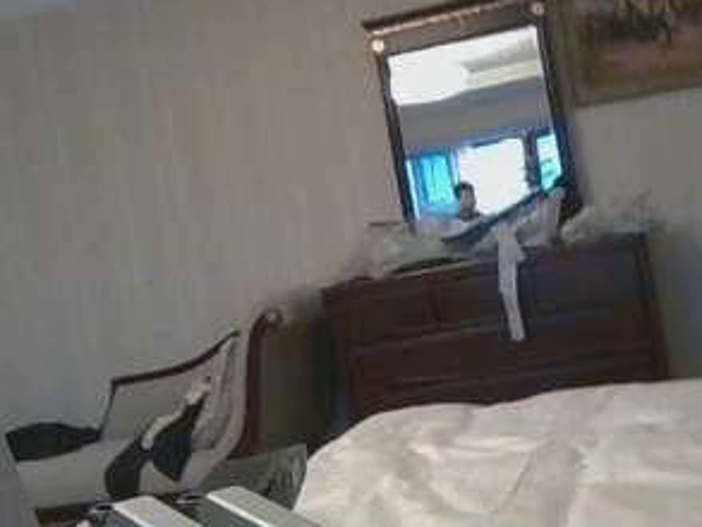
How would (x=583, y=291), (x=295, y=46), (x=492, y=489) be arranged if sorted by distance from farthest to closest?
(x=295, y=46) → (x=583, y=291) → (x=492, y=489)

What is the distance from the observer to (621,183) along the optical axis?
3.55 m

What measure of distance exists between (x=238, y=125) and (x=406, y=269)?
1131 mm

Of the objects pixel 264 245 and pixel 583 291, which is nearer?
pixel 583 291

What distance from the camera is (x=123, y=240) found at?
4.28 m

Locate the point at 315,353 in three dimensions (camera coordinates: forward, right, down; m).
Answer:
(3.542, -0.125, 0.334)

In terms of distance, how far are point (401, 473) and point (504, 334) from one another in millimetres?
1905

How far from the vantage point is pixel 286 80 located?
3996mm

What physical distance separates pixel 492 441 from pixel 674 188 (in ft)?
7.63

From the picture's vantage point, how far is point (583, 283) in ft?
10.30

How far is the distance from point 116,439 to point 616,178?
7.455ft

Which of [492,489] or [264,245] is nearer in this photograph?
[492,489]

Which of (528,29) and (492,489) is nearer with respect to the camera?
(492,489)

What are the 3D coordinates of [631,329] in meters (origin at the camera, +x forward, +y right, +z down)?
(3.091, 0.948, 0.226)

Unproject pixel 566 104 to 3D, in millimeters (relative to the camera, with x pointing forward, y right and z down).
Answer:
(3596, 843, -624)

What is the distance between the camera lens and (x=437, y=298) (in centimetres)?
331.7

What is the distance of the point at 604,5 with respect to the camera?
353.2 centimetres

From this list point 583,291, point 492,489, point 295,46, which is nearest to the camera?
point 492,489

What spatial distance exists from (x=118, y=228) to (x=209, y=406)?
3.863 ft

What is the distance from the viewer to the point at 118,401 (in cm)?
423.6

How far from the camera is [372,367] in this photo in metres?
3.42

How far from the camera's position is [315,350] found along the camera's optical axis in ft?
11.61

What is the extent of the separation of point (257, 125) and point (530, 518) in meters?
3.21
